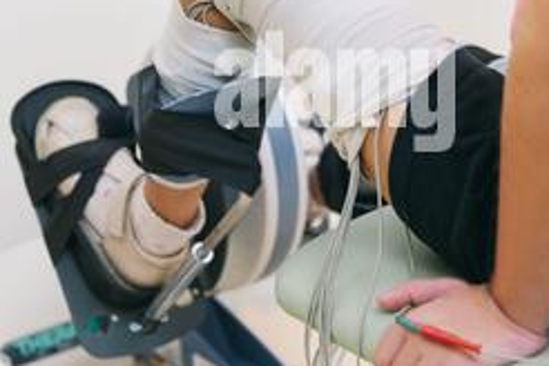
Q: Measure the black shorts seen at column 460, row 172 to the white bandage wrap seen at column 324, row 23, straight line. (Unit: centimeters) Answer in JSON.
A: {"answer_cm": 20}
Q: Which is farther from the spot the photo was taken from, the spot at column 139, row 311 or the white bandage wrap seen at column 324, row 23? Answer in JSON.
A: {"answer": "spot at column 139, row 311"}
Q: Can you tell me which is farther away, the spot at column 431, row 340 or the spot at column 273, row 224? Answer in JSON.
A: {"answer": "spot at column 273, row 224"}
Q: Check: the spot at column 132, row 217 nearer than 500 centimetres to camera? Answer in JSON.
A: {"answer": true}
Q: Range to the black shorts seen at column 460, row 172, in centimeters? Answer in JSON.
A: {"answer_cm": 150}
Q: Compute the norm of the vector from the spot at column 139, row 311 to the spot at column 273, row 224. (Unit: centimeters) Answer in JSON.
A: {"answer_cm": 22}
